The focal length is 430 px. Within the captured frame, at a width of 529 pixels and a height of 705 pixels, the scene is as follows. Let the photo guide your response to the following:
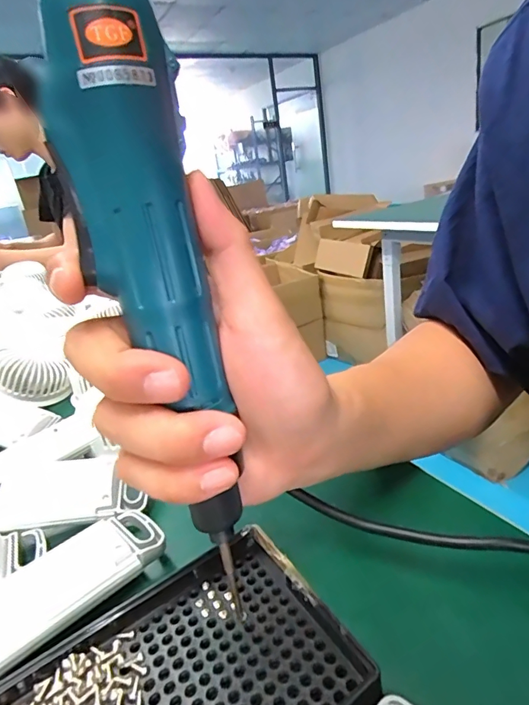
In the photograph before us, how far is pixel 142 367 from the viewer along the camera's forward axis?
142 mm

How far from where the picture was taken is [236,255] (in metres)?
0.158

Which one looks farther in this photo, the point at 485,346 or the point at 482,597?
the point at 485,346

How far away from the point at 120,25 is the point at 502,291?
0.844 ft

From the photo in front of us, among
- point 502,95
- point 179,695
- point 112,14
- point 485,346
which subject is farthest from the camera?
point 485,346

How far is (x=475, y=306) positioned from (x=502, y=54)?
0.153 m

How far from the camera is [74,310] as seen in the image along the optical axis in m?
0.595

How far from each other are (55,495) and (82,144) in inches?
8.48

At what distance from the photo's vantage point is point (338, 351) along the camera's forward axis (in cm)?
184.6

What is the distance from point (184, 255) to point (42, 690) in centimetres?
17.9

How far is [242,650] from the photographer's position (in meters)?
0.184

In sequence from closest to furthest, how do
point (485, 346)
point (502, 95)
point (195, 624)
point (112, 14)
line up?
point (112, 14) < point (195, 624) < point (502, 95) < point (485, 346)

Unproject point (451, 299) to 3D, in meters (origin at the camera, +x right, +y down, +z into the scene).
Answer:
(0.135, -0.040, 0.308)

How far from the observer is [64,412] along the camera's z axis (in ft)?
1.485

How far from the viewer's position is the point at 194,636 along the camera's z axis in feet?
0.631

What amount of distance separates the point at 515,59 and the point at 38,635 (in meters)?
0.373

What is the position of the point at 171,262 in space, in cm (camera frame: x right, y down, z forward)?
(-3.2, -3.2, 14.7)

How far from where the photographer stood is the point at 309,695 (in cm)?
16.7

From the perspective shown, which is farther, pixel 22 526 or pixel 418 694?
pixel 22 526

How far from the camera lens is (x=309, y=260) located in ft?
7.037

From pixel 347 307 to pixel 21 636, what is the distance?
1641 millimetres

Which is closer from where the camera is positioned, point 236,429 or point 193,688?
point 236,429

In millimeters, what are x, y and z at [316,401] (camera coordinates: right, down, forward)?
(20, 18, 169)
